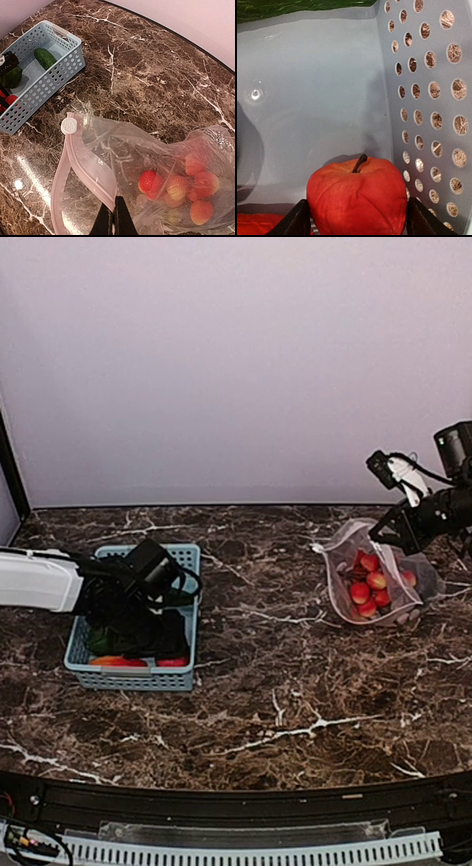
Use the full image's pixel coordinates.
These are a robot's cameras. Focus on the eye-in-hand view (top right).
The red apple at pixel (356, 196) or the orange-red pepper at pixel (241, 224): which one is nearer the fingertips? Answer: The red apple
